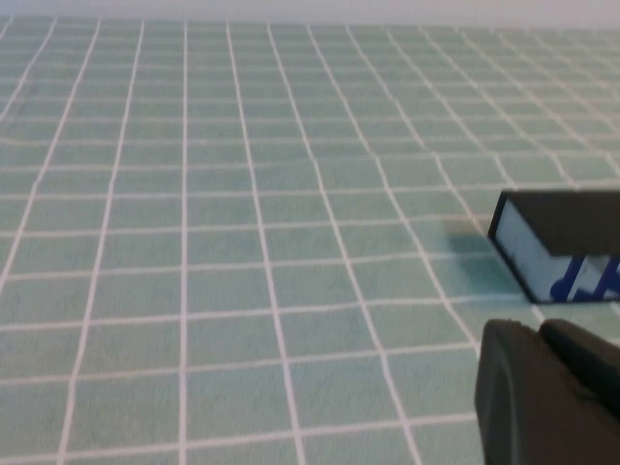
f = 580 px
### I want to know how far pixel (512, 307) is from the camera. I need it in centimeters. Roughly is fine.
33 centimeters

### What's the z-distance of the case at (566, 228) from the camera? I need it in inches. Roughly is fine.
13 inches

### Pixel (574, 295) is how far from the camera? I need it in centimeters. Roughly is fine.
33 centimeters

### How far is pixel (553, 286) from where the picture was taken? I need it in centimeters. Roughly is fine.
32 centimeters

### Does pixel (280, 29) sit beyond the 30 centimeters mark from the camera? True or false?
true

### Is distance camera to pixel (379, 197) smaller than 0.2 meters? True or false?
false

